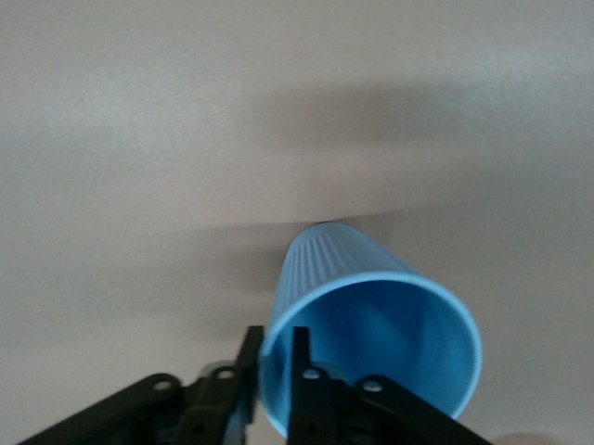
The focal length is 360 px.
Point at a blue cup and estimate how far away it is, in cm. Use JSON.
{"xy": [378, 319], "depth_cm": 20.1}
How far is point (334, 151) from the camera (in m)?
0.211
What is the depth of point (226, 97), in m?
0.201
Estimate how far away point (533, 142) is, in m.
0.211
